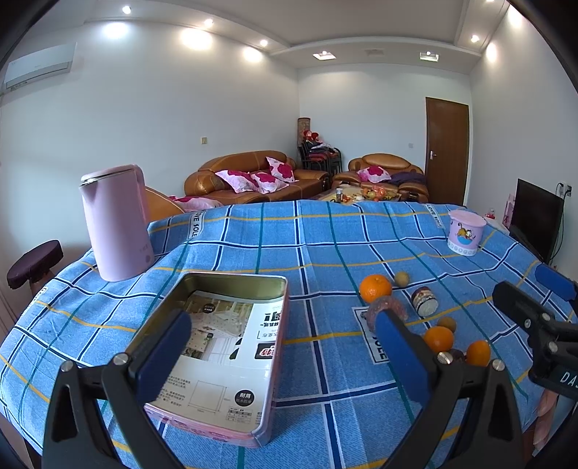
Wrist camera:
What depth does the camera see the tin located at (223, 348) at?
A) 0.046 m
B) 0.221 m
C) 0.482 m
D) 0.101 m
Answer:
B)
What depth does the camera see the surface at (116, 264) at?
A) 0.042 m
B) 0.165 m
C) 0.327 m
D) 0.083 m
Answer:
C)
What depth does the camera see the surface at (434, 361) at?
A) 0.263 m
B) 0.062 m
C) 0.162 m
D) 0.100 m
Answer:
B)
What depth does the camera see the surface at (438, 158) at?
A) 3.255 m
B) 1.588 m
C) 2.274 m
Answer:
A)
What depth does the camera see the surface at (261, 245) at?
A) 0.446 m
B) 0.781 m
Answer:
A)
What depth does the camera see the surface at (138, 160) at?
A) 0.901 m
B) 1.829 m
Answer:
B)
